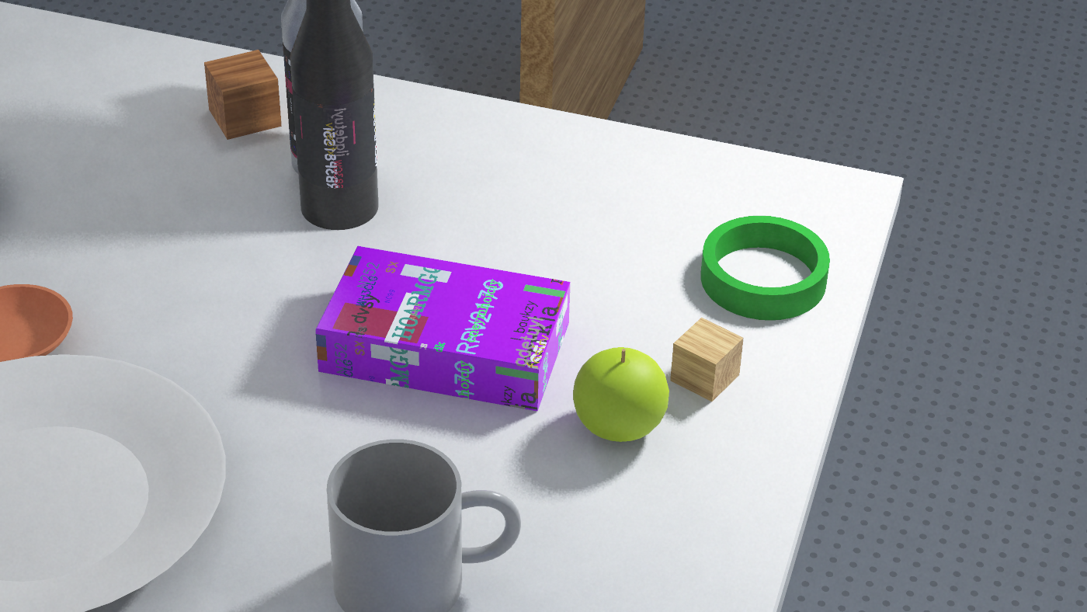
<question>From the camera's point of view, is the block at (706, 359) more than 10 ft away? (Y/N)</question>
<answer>N</answer>
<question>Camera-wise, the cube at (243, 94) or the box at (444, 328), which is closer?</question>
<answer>box</answer>
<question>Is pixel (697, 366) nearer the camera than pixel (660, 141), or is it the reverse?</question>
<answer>pixel (697, 366)</answer>
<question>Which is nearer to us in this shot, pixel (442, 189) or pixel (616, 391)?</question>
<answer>pixel (616, 391)</answer>
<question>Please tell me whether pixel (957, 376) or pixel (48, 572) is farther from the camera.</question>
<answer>pixel (957, 376)</answer>
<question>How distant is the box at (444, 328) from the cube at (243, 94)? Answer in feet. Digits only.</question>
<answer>1.1</answer>
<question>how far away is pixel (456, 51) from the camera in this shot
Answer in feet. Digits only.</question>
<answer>11.1</answer>
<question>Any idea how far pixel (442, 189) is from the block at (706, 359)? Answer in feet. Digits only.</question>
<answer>1.0</answer>
